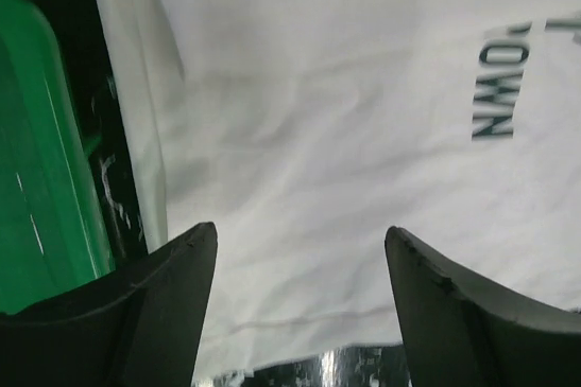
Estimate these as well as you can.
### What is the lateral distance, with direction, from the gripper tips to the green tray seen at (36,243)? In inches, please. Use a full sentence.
To line the gripper up with the green tray seen at (36,243), it needs to move 5.5 in left.

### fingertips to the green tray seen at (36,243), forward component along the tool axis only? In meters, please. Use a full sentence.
In the pointing direction, the distance still to close between the jaws and the green tray seen at (36,243) is 0.032 m.

